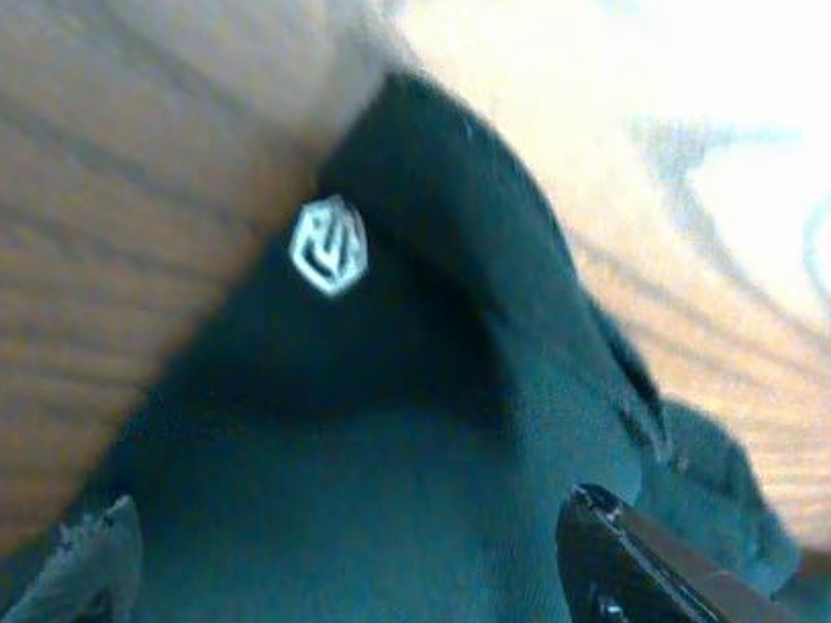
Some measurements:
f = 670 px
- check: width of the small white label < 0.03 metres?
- yes
